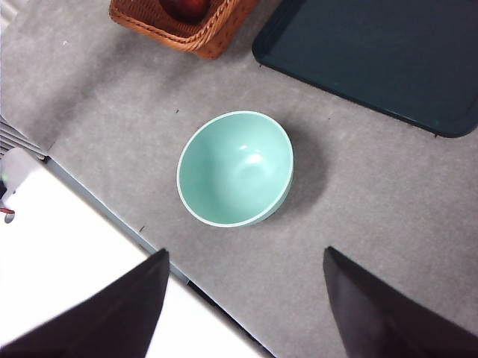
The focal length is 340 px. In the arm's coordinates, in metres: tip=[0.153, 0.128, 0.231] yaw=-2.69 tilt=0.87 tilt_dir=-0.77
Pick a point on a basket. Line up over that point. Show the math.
Basket: at (206, 39)
Spot straight below the gripper: (332, 302)
Gap right in the image: about -0.104 m
Gap up in the image: about 0.282 m
Image right, in the arm's axes = (cos(yaw), sin(yaw)) = (cos(-2.69), sin(-2.69)) = (-0.900, -0.436)
Image up, in the arm's axes = (-sin(yaw), cos(yaw)) = (0.436, -0.900)
Move = gap right * image right + gap up * image up = -0.104 * (-0.900, -0.436) + 0.282 * (0.436, -0.900) = (0.217, -0.208) m
New position = tip + move = (0.153, 0.128) + (0.217, -0.208) = (0.370, -0.080) m
Length of the move = sqrt(0.217^2 + (-0.208)^2) = 0.301 m
Already lined up (within 0.02 m)? 0.301 >= 0.02, so no
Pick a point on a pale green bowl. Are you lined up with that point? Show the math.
Pale green bowl: at (236, 165)
Spot straight below the gripper: (332, 302)
Gap right in the image: about -0.090 m
Gap up in the image: about 0.145 m
Image right, in the arm's axes = (cos(yaw), sin(yaw)) = (cos(-2.69), sin(-2.69)) = (-0.900, -0.436)
Image up, in the arm's axes = (-sin(yaw), cos(yaw)) = (0.436, -0.900)
Move = gap right * image right + gap up * image up = -0.090 * (-0.900, -0.436) + 0.145 * (0.436, -0.900) = (0.144, -0.091) m
New position = tip + move = (0.153, 0.128) + (0.144, -0.091) = (0.297, 0.037) m
Length of the move = sqrt(0.144^2 + (-0.091)^2) = 0.170 m
Lined up (within 0.02 m)? 0.170 >= 0.02, so no
